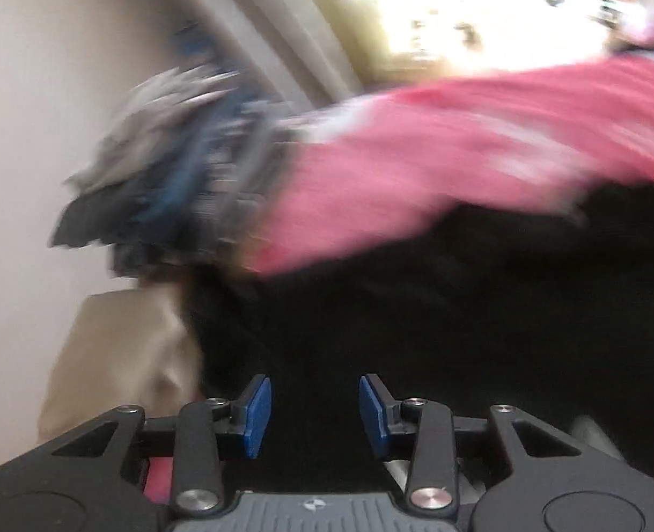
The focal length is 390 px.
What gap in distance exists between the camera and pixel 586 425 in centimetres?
17.4

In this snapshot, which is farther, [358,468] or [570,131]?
[570,131]

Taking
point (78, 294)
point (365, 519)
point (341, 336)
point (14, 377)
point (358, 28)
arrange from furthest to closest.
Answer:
point (358, 28)
point (78, 294)
point (14, 377)
point (341, 336)
point (365, 519)

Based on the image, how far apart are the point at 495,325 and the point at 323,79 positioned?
4.461 ft

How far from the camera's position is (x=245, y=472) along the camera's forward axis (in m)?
0.257

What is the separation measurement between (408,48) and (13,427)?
7.545 ft

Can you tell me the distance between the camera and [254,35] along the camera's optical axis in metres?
1.188

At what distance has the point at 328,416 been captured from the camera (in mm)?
256

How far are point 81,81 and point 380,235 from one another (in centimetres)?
113.3

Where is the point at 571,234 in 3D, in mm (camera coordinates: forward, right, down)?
(245, 172, -24)

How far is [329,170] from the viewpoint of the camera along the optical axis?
470mm

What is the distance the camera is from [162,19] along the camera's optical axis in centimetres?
112.1

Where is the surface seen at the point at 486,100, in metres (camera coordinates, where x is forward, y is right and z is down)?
(0.404, 0.182, -0.190)

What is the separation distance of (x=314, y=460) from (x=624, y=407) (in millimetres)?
194

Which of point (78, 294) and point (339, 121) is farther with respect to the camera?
point (78, 294)

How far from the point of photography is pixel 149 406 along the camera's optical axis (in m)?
0.295

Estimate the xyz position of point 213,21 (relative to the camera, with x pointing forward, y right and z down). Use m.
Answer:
(1.106, -0.362, -0.810)

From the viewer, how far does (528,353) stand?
220 millimetres

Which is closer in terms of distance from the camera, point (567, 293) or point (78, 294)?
point (567, 293)

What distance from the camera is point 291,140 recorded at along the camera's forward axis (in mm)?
460

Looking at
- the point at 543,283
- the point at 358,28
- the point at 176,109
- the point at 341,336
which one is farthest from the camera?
the point at 358,28

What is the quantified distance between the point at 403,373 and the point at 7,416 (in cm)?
114.6

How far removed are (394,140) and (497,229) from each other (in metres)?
0.200
